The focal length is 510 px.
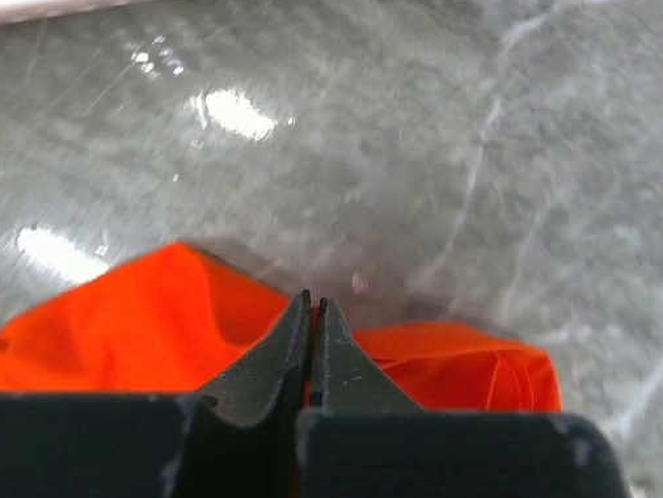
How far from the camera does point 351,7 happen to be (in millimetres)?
193

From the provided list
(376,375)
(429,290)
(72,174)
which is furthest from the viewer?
(429,290)

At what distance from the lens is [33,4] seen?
107 mm

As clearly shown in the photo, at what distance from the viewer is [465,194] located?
0.210m

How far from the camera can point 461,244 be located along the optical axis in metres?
0.214

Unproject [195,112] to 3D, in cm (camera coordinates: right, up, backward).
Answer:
(-5.1, 5.2, -19.4)

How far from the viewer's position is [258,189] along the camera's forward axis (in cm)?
20.1

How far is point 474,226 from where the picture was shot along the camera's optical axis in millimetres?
213

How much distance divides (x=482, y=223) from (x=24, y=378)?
7.41 inches

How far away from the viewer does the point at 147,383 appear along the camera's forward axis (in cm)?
20.4

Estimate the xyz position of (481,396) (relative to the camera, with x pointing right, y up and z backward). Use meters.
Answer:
(0.061, -0.060, -0.206)

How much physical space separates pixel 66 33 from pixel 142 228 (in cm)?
7.5

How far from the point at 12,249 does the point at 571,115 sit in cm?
22.8

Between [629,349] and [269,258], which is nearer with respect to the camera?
[269,258]

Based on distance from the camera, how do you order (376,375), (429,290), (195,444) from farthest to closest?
(429,290) → (376,375) → (195,444)

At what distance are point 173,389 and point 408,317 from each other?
10.0cm

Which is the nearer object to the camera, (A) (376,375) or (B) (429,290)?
(A) (376,375)

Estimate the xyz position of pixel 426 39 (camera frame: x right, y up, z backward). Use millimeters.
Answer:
(37, 81, -198)

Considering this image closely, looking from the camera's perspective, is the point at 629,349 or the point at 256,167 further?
the point at 629,349

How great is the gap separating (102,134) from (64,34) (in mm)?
37

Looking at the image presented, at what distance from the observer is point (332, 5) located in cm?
19.2

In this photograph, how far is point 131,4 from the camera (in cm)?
18.5
